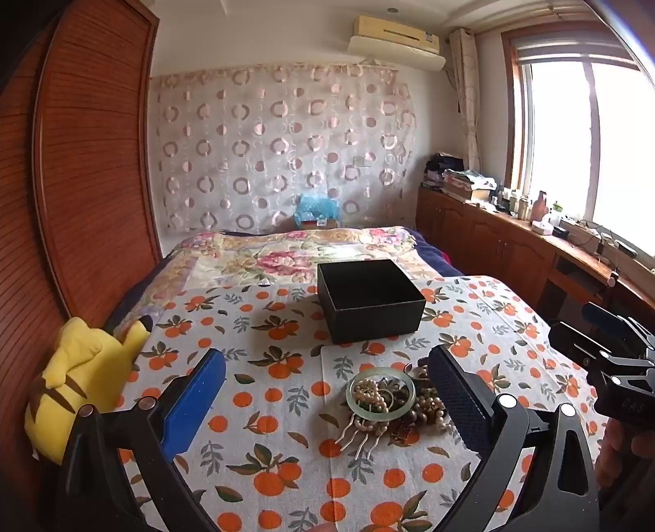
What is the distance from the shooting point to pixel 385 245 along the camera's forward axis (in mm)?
1415

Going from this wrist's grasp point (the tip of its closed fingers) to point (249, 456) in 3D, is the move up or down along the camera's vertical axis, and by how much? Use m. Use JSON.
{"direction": "down", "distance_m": 0.129}

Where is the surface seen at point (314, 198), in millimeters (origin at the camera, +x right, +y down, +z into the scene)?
(-111, -693, 2111)

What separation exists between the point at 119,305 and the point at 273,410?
925 mm

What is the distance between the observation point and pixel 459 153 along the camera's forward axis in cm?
195.6

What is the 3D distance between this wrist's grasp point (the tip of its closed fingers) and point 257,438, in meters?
0.153

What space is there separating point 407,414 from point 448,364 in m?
0.160

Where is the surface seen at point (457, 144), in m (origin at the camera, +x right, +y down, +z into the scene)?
(1.261, -1.303, 1.955)

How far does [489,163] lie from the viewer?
167.4cm

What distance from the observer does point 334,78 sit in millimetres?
1610

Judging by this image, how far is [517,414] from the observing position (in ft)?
0.167

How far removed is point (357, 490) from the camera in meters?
0.156

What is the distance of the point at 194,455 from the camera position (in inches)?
6.73

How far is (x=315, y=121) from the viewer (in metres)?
1.789

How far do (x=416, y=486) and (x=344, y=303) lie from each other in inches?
11.55

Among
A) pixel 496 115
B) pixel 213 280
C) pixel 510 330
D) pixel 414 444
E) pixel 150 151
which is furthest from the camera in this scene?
pixel 150 151

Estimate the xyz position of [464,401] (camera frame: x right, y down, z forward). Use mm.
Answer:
(47, 42, 69)

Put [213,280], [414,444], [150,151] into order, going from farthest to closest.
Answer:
[150,151], [213,280], [414,444]

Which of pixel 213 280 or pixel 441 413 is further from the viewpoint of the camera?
pixel 213 280

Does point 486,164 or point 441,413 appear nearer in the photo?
point 441,413

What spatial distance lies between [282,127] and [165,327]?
6.373ft

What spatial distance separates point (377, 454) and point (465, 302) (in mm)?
326

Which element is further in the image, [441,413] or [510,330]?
[510,330]

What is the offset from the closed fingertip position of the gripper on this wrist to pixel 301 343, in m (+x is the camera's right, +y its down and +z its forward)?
(-0.033, 0.051, 0.192)

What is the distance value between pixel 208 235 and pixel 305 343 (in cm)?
127.0

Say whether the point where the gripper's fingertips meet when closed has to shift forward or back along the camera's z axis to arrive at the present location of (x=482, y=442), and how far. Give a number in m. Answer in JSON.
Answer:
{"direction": "back", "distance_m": 0.077}

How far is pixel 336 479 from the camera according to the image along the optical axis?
16.8 centimetres
